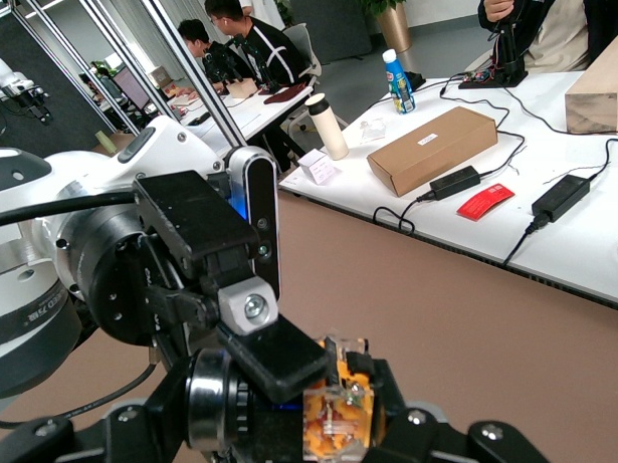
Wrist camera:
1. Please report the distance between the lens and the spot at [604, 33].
~45.2 in
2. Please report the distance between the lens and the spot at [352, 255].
~35.7 in
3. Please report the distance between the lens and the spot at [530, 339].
~22.8 in
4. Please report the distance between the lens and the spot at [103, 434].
~4.1 in
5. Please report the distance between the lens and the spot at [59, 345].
~10.6 in
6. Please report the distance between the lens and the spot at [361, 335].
~28.5 in
